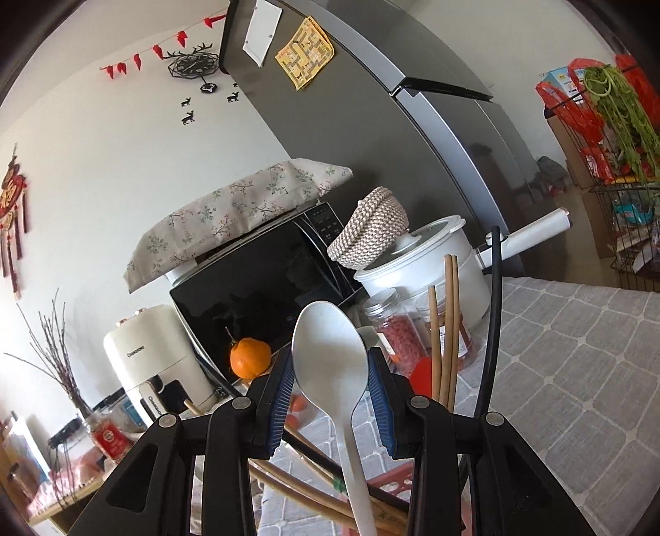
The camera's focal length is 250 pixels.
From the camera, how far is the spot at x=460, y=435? 6.4 centimeters
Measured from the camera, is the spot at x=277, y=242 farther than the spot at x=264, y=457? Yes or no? yes
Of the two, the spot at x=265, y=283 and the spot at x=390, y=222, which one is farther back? the spot at x=265, y=283
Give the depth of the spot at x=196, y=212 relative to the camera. 48.1 centimeters
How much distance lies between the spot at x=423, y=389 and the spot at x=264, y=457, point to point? 11.0 centimeters
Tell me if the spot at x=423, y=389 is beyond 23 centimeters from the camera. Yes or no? no
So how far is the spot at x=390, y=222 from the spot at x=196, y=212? 40.3 centimeters
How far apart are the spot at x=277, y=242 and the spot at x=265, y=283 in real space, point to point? 10.0 centimeters
